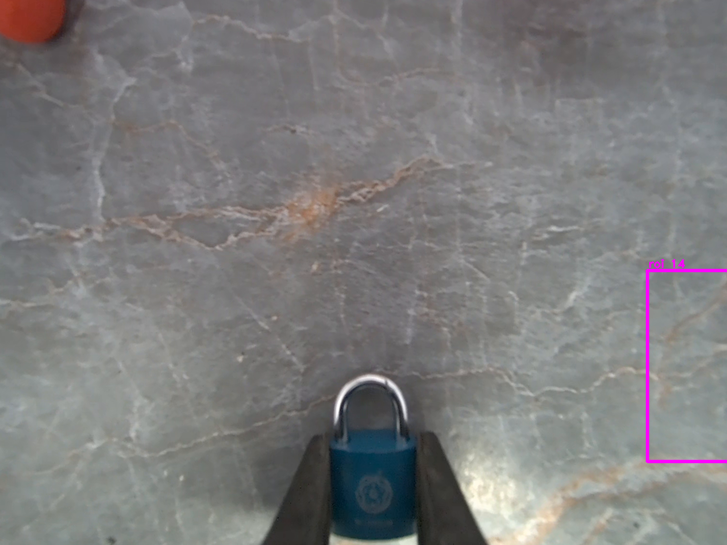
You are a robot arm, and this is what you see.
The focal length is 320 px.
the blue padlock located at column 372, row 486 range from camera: 83 millimeters
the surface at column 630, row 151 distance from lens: 93 millimeters
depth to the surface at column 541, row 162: 94 millimeters
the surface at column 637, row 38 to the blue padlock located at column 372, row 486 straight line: 136 millimeters
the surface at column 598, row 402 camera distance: 98 millimeters
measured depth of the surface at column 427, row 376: 98 millimeters
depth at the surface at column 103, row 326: 98 millimeters
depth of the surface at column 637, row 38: 91 millimeters
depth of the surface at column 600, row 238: 95 millimeters
